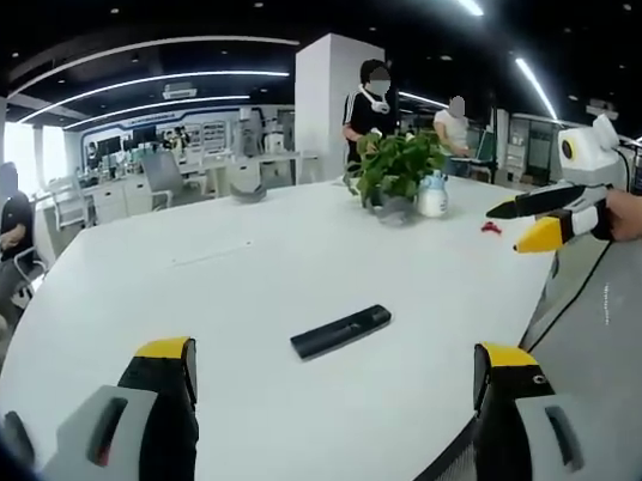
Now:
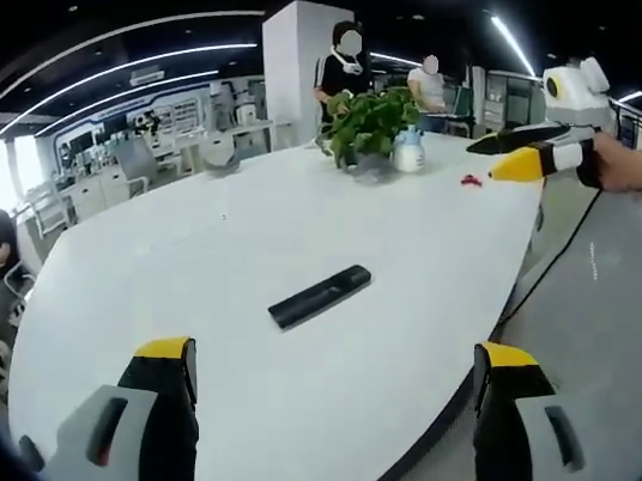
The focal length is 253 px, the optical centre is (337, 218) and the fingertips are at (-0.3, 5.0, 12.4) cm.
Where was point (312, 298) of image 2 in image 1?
[334, 332]
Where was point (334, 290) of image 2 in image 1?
[356, 326]
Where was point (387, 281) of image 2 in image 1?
[406, 323]
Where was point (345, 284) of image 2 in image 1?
[366, 321]
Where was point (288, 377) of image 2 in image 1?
[304, 405]
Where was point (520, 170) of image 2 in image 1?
[543, 242]
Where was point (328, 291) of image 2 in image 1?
[350, 327]
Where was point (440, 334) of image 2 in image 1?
[453, 375]
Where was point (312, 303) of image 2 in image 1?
[333, 337]
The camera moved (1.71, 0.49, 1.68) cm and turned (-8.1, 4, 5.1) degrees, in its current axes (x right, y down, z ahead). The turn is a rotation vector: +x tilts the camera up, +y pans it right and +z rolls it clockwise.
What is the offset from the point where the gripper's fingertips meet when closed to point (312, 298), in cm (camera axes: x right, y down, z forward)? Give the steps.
Same point in image 1: (334, 332)
Lens distortion: too large to triangulate
Depth ≈ 32.2 cm
Right of the camera ≈ -3.3 cm
Down from the camera ≈ 10.7 cm
From the fingertips = (right, down, depth) - fingertips = (-3.3, 10.7, 32.2) - (-0.3, 5.0, 12.4) = (-3.0, 5.7, 19.8) cm
Between the fingers? no
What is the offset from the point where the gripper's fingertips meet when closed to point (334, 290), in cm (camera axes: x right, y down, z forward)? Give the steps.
Same point in image 1: (356, 326)
Lens distortion: too large to triangulate
Depth ≈ 33.5 cm
Right of the camera ≈ -0.3 cm
Down from the camera ≈ 9.8 cm
From the fingertips = (right, down, depth) - fingertips = (-0.3, 9.8, 33.5) - (-0.3, 5.0, 12.4) = (0.0, 4.8, 21.1) cm
Between the fingers? no
